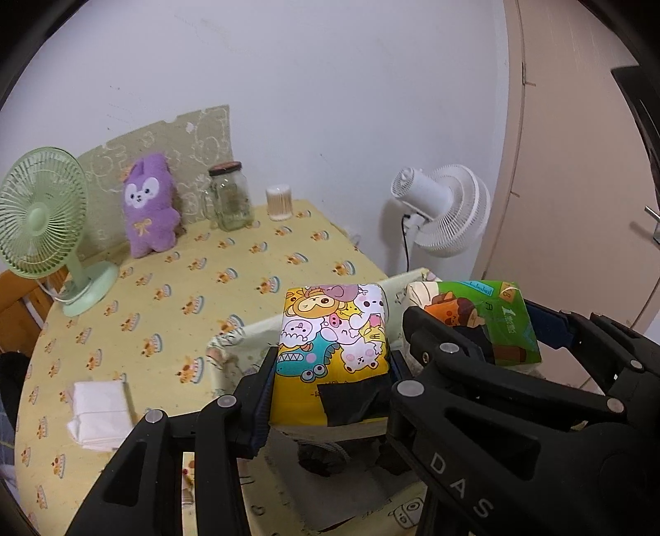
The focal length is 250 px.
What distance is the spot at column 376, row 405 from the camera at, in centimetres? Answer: 8.8 cm from the camera.
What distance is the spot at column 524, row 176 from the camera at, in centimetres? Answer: 74.7 cm from the camera.
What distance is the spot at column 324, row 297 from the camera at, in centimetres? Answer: 12.6 cm from the camera.
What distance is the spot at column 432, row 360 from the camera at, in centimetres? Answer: 8.2 cm from the camera.
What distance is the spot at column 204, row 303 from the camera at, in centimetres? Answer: 33.3 cm from the camera.
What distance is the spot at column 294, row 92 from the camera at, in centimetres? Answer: 47.3 cm from the camera.
